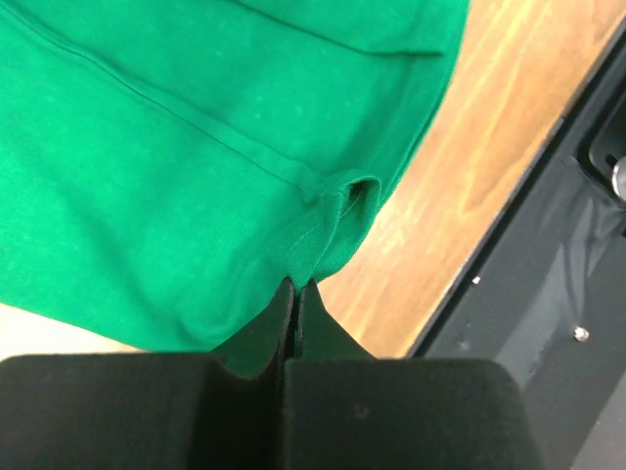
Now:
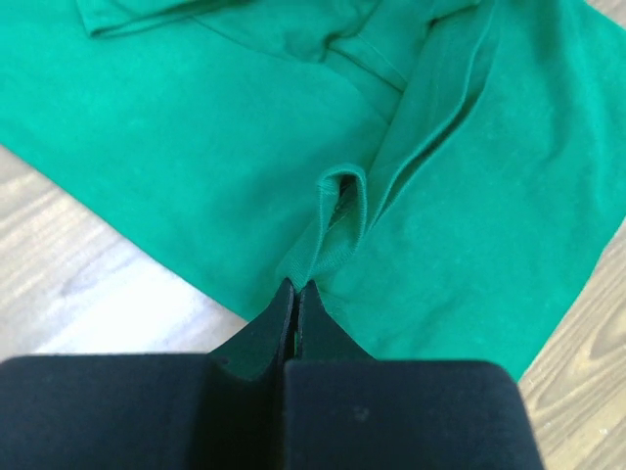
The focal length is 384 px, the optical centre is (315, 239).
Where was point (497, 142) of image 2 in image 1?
out of view
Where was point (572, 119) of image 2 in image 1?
out of view
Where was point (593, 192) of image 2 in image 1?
out of view
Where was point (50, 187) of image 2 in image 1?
out of view
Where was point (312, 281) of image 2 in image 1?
on the gripper
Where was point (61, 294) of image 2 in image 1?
out of view
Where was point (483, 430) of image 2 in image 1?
on the gripper
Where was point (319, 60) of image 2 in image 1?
out of view
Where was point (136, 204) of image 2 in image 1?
out of view
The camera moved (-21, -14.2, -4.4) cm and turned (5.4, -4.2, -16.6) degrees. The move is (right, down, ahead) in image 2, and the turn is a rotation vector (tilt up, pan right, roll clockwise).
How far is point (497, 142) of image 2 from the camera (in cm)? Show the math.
In image 1: out of view, so can't triangulate
Estimated depth ~ 19.7 cm
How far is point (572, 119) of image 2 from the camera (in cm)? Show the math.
In image 1: out of view, so can't triangulate
Estimated depth ~ 19.7 cm
